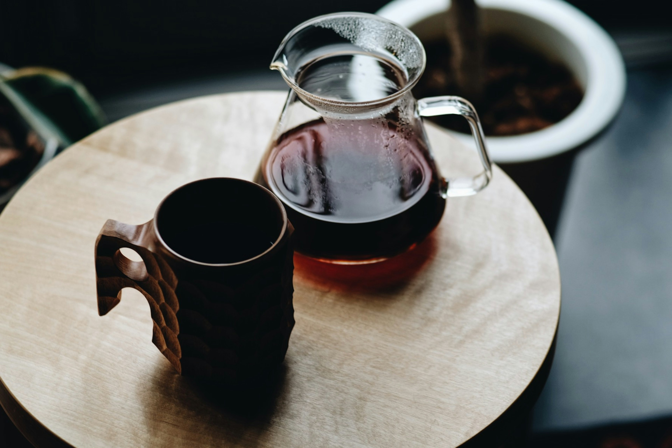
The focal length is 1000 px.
**What's the depth to the wooden mug at <208, 278>, in cm? Reply in plain English.**
I'd say 49.8 cm.

**What's the depth to the carved wooden handle at <138, 280>, in cm? Reply in plain English.**
I'd say 53.2 cm.

**What's the depth to the glass coffee server at <360, 142>, in cm? Reply in plain English.**
I'd say 59.7 cm.

**What's the depth to the spot at <15, 296>, in cm? Reply in plain English.**
I'd say 60.4 cm.

**What's the depth to the spot at <313, 324>, in cm? Reply in plain English.**
I'd say 60.0 cm.

**What's the depth to the spot at <167, 133>, in cm? Reply in plain English.**
I'd say 72.4 cm.

**Depth of the spot at <64, 283> from the viewer, in cm? Reply in plain English.**
Looks like 61.1 cm.

**Kindly provide the distance between the spot at <313, 324> and the glass coffee server at <360, 142>. In cm, please. Reply in plain English.**
Roughly 11.3 cm in a straight line.

